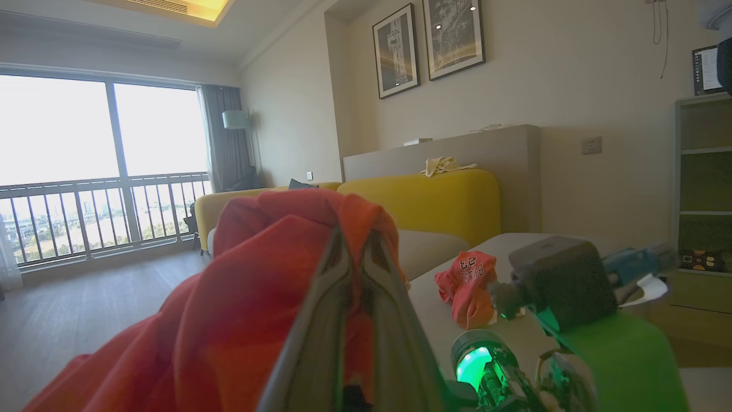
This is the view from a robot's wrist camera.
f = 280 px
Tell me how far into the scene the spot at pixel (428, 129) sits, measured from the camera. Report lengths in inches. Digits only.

80.1

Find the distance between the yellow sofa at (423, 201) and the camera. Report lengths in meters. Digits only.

1.488

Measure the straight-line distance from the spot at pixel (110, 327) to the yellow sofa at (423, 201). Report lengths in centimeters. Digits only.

181.8

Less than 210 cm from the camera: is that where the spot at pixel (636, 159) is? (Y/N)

Y

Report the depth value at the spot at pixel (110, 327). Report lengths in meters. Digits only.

1.453

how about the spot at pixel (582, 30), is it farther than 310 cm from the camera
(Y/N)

N

